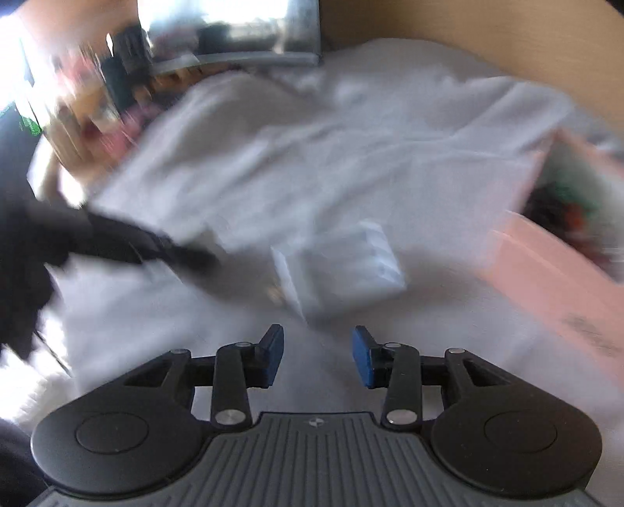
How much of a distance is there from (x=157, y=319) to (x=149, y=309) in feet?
0.050

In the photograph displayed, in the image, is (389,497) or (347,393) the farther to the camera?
(347,393)

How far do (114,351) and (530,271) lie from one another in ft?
1.010

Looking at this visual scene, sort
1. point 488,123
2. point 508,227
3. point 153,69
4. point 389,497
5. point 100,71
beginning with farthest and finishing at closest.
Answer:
point 153,69, point 100,71, point 488,123, point 508,227, point 389,497

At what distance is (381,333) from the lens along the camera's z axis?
0.591ft

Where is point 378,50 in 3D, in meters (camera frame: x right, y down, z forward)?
(0.088, -0.294, 0.316)

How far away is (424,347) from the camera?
0.169 m

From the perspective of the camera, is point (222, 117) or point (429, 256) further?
point (222, 117)

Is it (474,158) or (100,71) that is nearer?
(474,158)

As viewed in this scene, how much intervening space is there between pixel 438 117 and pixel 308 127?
170 millimetres

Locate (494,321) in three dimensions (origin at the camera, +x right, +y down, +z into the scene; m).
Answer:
(0.124, 0.039, 0.171)

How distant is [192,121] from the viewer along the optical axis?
354 mm

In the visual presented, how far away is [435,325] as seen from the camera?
0.584 ft

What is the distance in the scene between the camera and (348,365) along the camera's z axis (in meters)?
0.170

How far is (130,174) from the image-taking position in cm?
36.9

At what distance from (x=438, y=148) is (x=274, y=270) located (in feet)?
0.770

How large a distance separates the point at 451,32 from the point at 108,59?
0.777 metres

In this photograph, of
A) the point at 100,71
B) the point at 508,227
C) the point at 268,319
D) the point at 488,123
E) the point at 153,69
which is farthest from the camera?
the point at 153,69

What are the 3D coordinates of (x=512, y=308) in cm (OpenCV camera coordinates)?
(14.2, 3.2, 17.3)

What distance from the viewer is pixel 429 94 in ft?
0.977

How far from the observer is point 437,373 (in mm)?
83

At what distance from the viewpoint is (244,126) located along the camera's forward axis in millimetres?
363

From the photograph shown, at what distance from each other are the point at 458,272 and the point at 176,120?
0.436 metres
